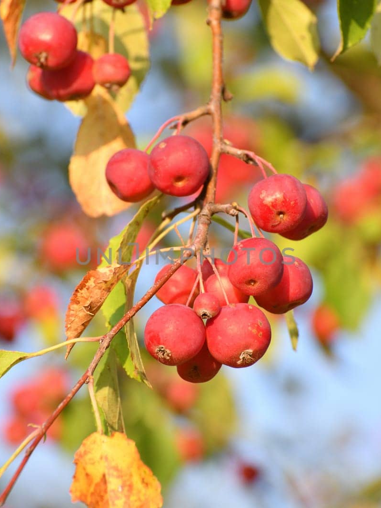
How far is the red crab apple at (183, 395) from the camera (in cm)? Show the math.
Edges: (165, 389), (196, 401)
True size ≈ 3.8 cm
Size in pixels = sqrt((196 - 165)^2 + (401 - 389)^2) = 33 px
Focal length ≈ 1990 px
Depth = focal length * true size / size in pixels = 1990 * 3.8 / 33 = 229.2 cm
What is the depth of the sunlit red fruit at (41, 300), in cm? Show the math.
Edges: (23, 302), (57, 302)
True size ≈ 4.2 cm
Size in pixels = 57 - 23 = 34 px
Depth = focal length * true size / size in pixels = 1990 * 4.2 / 34 = 245.8 cm
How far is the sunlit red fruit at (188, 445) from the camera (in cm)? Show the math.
Edges: (190, 428), (190, 462)
True size ≈ 3.9 cm
Size in pixels = 462 - 428 = 34 px
Depth = focal length * true size / size in pixels = 1990 * 3.9 / 34 = 228.3 cm
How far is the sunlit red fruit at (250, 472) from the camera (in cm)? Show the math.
Edges: (247, 461), (247, 487)
True size ≈ 2.9 cm
Size in pixels = 487 - 461 = 26 px
Depth = focal length * true size / size in pixels = 1990 * 2.9 / 26 = 222.0 cm
